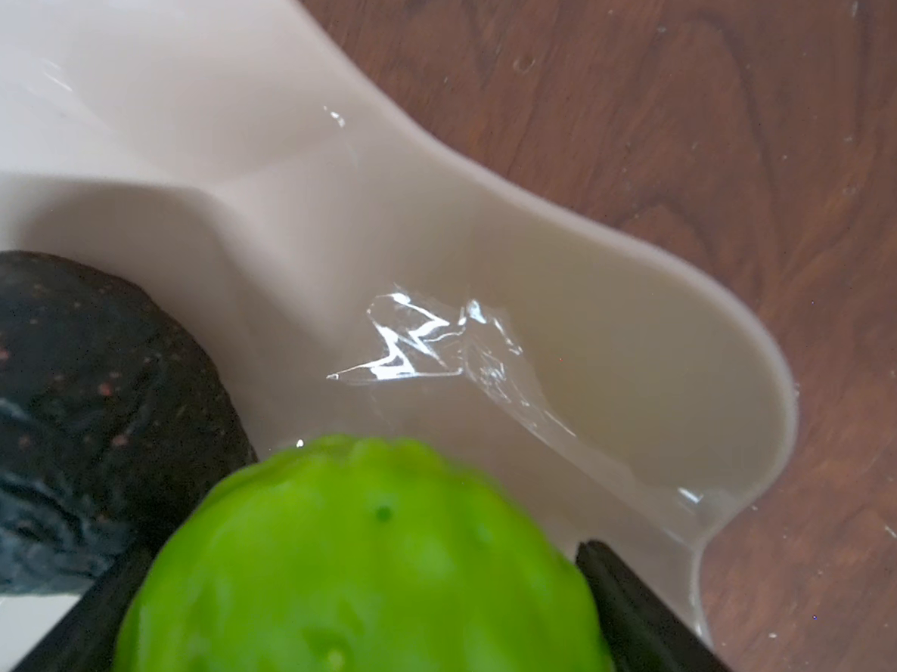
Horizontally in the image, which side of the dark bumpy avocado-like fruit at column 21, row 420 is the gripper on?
Right
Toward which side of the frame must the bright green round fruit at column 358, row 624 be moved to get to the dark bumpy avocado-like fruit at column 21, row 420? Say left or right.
Left
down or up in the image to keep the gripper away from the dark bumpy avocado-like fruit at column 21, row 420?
Down
